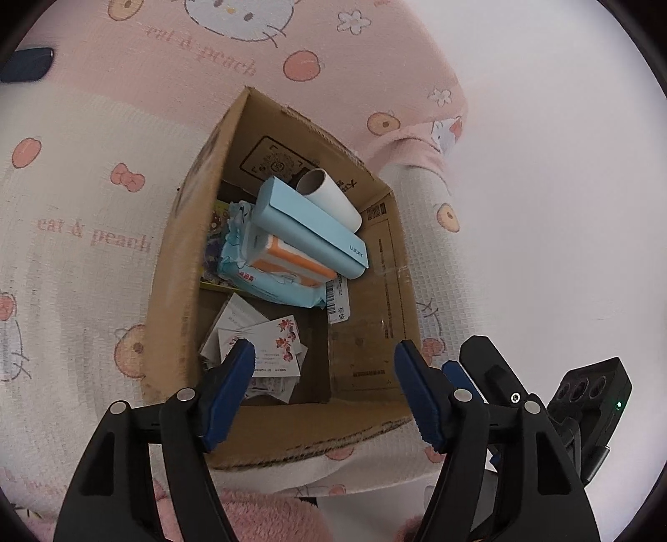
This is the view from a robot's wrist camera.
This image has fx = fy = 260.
What's the camera depth reading for the cardboard box at column 375, row 292 in mm? -> 323
Any idea how far the surface at column 442, row 296 is from the cardboard box at column 375, row 292 in mm? -> 145
How far is the surface at column 424, row 280 to the surface at column 417, row 485 in mm? -> 412
Now determine: the surface at column 259, row 203 or the surface at column 417, row 485, which is farther from the camera? -> surface at column 417, row 485
Between the surface at column 249, row 264 and the surface at column 424, row 280, how much farther out is the latter in mm? -> 140
In this image, is the surface at column 442, row 296 over 590 millimeters away from the camera? (yes/no) -> No.
Less than 200 millimeters between the lens and the surface at column 388, row 136? (yes/no) -> No.
If I'm looking through this camera, how far away is the surface at column 515, row 222 in mm? -> 383
